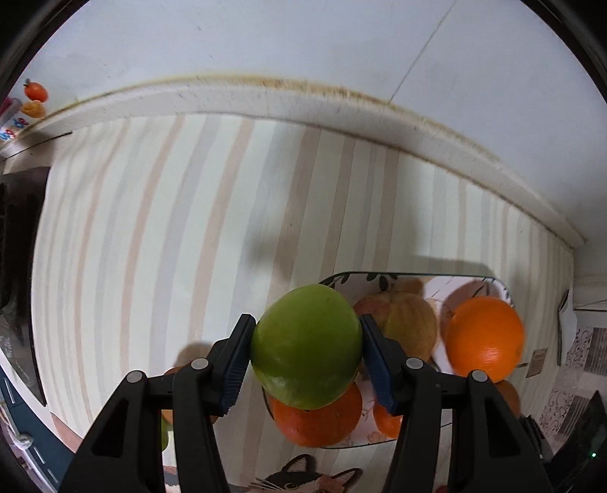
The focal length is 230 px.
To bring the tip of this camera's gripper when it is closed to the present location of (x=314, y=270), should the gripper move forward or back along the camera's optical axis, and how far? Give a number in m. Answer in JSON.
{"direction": "forward", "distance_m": 0.060}

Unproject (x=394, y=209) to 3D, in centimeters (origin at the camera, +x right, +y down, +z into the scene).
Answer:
(8.3, -4.5, 20.2)

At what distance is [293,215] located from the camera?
0.193 m

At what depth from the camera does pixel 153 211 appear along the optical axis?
18.1 cm

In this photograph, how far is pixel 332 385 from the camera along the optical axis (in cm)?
9.0

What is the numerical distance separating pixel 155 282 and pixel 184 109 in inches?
6.99

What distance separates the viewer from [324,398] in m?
0.091

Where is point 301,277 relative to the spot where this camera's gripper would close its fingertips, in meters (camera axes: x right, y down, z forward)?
(-0.003, -0.019, 0.059)

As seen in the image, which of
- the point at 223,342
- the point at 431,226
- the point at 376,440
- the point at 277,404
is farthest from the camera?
the point at 431,226

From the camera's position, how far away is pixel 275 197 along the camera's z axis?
19.3cm

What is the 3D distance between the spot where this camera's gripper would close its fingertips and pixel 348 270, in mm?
76

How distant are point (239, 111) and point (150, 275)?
0.177 m

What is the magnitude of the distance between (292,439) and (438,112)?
28.7 cm

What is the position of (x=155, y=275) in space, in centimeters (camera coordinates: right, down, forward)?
(-13.4, 1.6, 17.7)

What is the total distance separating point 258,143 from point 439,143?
17.6cm

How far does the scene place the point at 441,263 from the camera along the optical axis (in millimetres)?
203

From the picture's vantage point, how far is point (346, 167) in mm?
201

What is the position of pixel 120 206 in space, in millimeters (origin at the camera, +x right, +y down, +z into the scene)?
(-187, -51, 177)

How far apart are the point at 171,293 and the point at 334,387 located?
0.518 ft

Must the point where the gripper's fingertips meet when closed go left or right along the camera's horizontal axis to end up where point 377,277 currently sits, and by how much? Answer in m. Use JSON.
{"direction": "right", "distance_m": 0.054}

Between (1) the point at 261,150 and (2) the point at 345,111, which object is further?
(1) the point at 261,150

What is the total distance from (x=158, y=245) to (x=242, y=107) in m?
0.151

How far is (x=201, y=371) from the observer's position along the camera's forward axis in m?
0.071

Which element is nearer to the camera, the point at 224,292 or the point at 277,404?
the point at 277,404

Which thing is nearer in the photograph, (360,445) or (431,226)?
(360,445)

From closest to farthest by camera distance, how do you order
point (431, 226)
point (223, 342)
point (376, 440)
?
1. point (223, 342)
2. point (376, 440)
3. point (431, 226)

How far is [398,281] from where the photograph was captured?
0.554 ft
